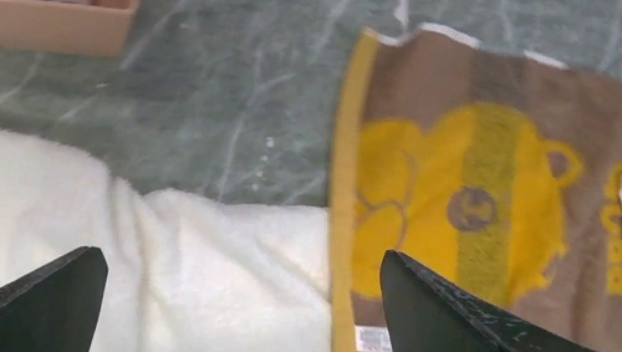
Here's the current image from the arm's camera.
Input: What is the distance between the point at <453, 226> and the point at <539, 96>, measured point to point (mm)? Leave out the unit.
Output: 128
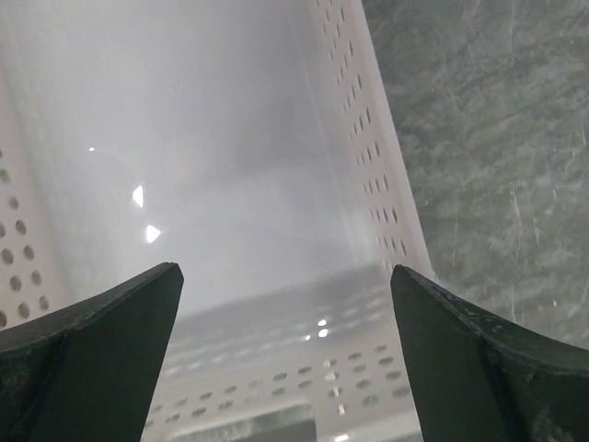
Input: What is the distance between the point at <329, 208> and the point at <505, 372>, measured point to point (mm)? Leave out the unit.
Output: 182
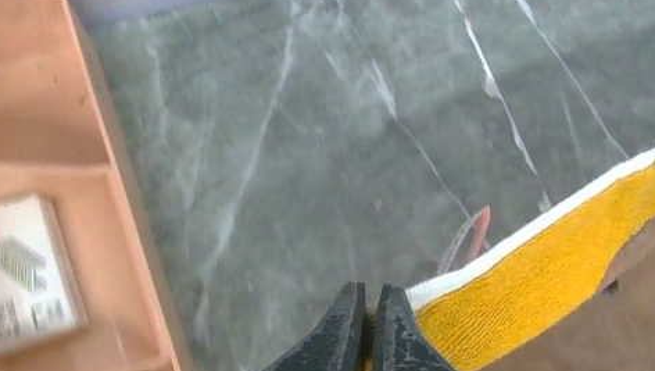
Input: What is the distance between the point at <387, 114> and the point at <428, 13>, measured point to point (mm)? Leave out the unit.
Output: 66
